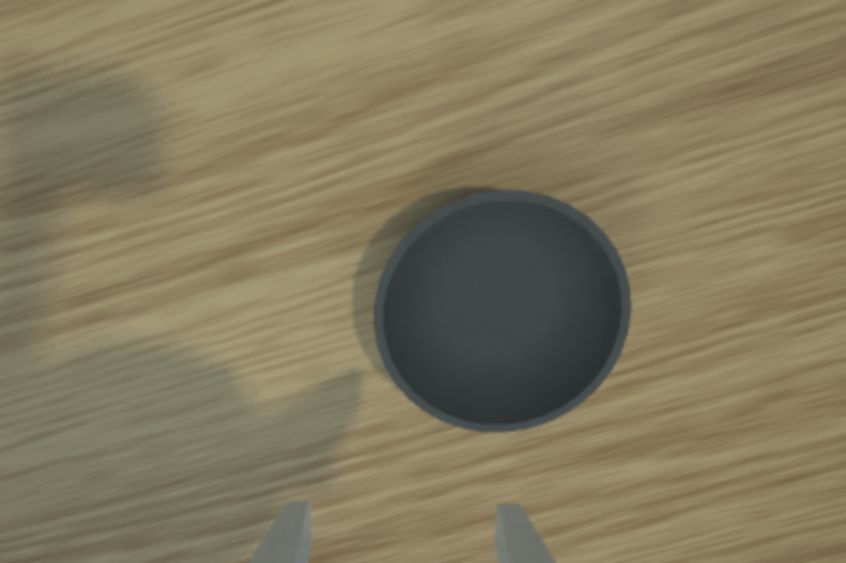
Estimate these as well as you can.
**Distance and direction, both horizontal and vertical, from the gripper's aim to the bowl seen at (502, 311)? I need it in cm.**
3.4 centimetres right and 0.2 centimetres up

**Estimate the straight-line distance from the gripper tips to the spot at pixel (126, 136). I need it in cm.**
15.8 centimetres

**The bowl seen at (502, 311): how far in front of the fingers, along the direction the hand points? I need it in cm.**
11.0 centimetres

